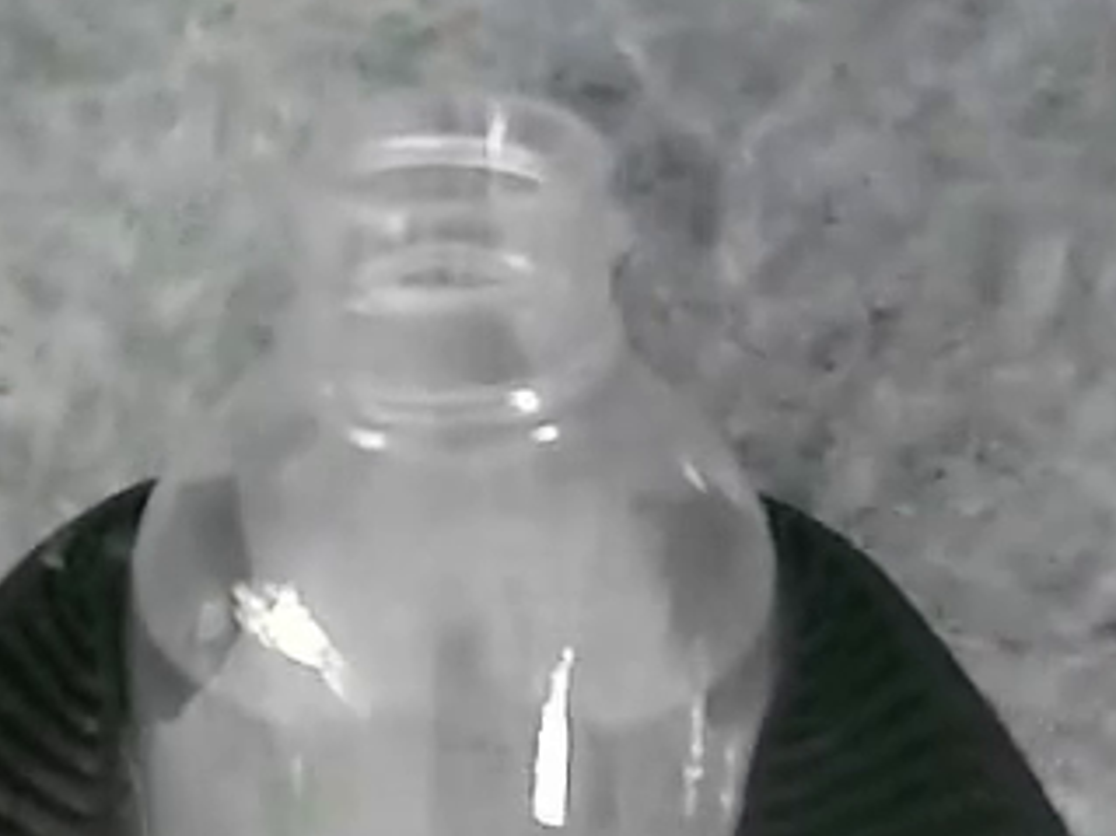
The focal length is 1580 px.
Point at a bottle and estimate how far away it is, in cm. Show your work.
Position in the image: (456, 533)
Opposite edges: (133, 595), (770, 618)
Apparent size = sqrt((770 - 133)**2 + (618 - 595)**2) = 637 px
Physical size ~ 4.6 cm
Depth = focal length * physical size / apparent size = 1580 * 4.6 / 637 = 11.4 cm
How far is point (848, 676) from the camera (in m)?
0.104
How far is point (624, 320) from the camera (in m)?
0.113
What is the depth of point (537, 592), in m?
0.115
